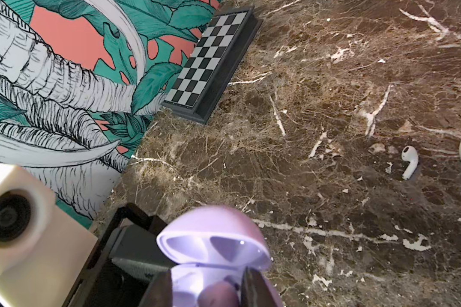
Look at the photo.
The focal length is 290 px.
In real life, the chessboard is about 25.4 cm long.
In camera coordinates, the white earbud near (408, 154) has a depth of 29.9 cm.
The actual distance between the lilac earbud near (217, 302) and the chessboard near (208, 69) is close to 51.5 cm.
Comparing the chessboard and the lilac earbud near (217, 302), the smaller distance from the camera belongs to the lilac earbud.
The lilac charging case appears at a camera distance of 10.6 cm.
